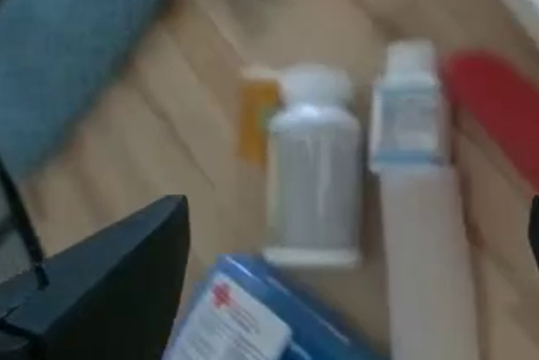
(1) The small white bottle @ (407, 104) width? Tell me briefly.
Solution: Looks like 4.8 cm.
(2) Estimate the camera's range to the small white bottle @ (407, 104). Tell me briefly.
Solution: About 36.2 cm.
